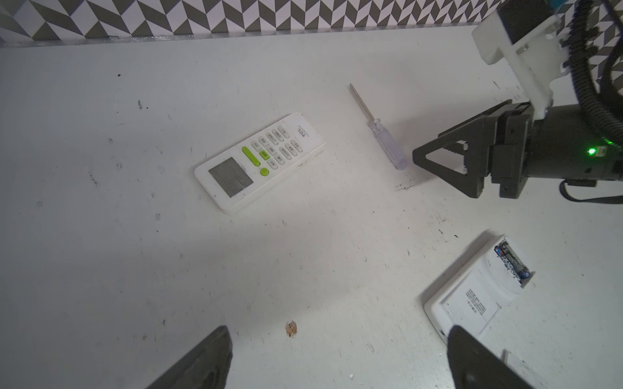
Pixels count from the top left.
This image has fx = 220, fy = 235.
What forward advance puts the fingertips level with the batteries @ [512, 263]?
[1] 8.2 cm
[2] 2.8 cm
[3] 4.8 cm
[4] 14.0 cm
[4] 14.0 cm
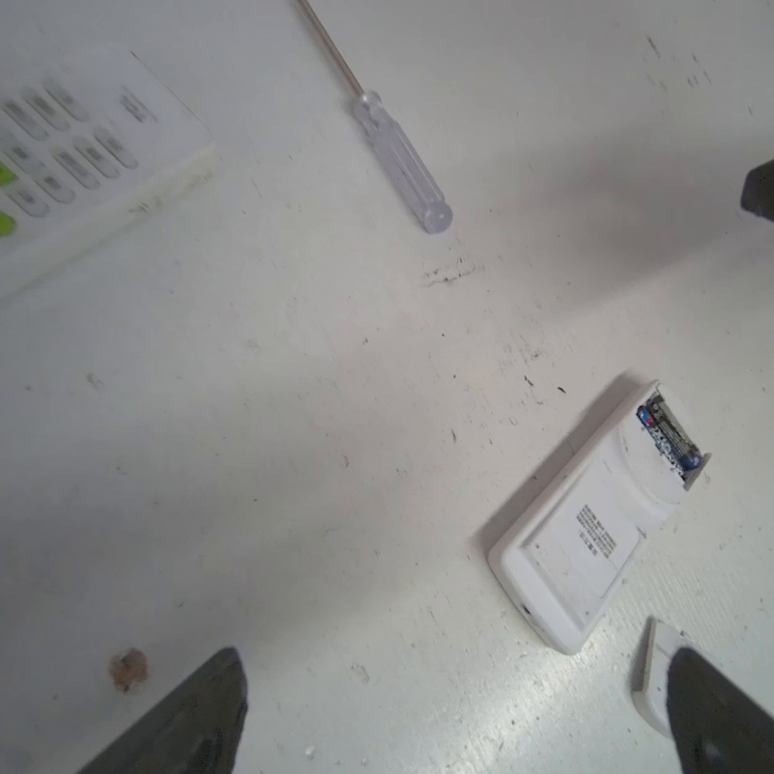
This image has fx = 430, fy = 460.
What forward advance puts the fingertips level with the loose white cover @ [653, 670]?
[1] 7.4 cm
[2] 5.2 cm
[1] 7.4 cm
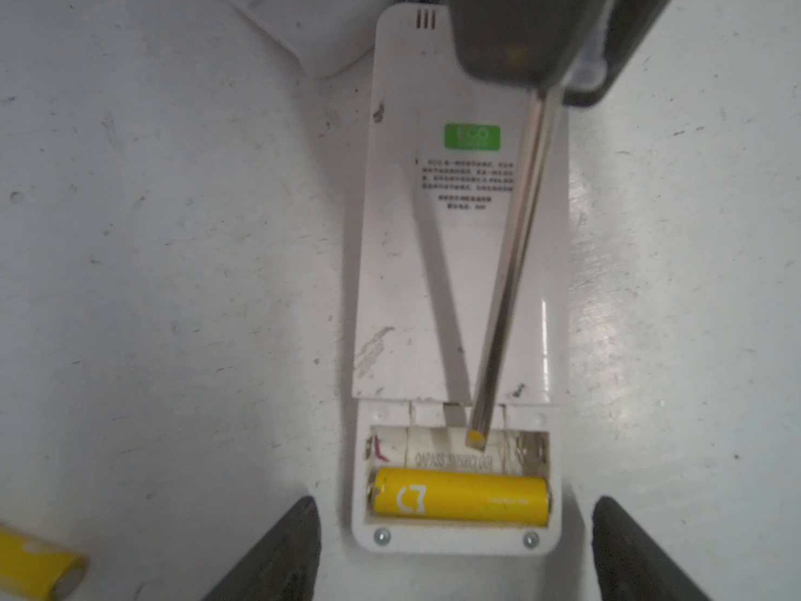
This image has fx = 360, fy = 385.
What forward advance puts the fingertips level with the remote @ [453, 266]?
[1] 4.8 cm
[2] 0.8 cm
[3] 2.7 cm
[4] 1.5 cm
[3] 2.7 cm
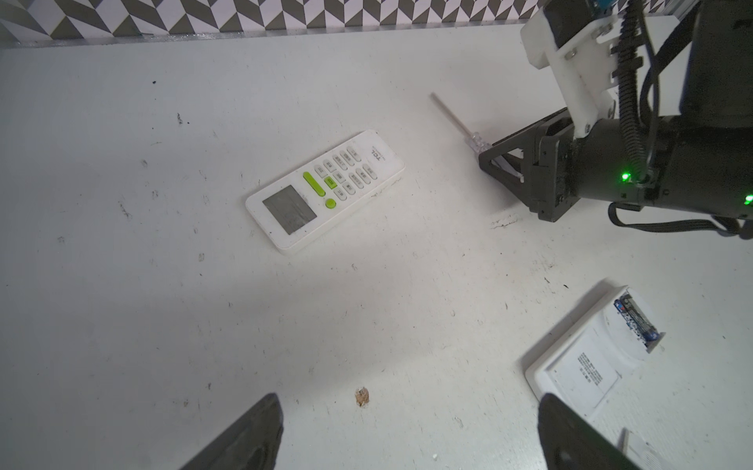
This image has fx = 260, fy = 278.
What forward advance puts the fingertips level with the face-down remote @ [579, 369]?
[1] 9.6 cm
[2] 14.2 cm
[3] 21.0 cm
[1] 9.6 cm
